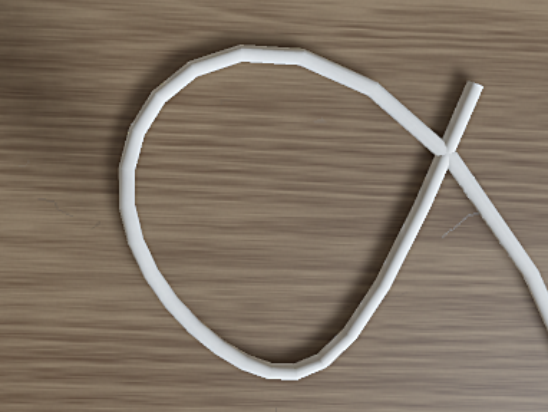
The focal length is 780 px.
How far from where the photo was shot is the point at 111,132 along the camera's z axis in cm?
18.9

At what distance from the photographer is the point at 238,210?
0.197 meters

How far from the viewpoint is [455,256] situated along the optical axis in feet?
0.675

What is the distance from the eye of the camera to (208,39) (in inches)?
7.38

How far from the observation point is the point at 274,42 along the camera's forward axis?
0.190 metres

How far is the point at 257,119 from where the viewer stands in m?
0.193

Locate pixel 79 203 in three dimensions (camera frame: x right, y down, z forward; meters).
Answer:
(-0.048, -0.001, 0.191)

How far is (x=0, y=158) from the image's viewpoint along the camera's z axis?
7.36 inches

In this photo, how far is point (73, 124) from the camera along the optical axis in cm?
18.7

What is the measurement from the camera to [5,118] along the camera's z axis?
0.185 metres
